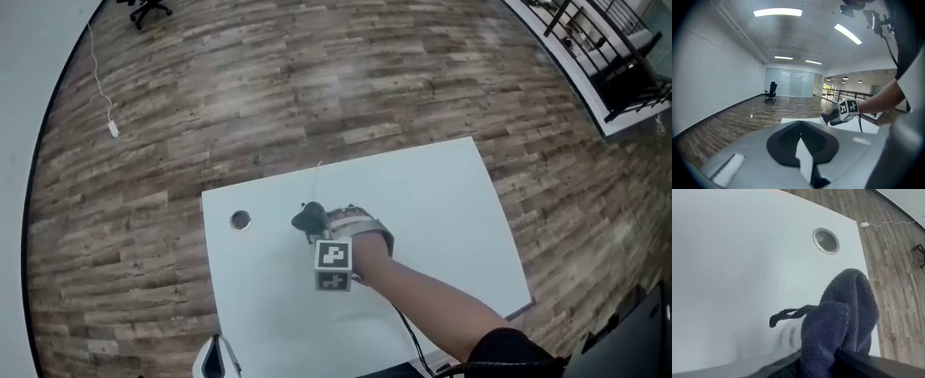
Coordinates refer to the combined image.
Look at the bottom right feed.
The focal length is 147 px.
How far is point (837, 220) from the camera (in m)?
0.349
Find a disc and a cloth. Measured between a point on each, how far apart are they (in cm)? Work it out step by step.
Disc: pixel (826, 240), depth ≈ 29.7 cm
Cloth: pixel (848, 298), depth ≈ 11.2 cm
Gap across the image ≈ 9.7 cm
Depth gap = 29.7 - 11.2 = 18.5 cm
Distance = √(gap across the image² + depth gap²) = √(9.7² + 18.5²) = 20.9 cm
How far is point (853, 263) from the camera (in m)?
0.316
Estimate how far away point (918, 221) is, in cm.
317.5
